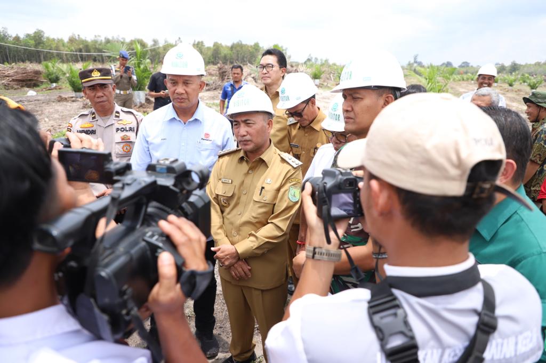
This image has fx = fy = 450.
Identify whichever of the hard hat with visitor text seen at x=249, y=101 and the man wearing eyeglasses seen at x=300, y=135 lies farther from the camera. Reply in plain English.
The man wearing eyeglasses, it's more distant.
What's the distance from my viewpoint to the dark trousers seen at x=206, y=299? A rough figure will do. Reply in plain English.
Around 2.4 metres.
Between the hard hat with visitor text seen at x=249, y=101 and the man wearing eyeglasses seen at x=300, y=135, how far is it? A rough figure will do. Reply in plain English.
Looks like 0.9 metres.
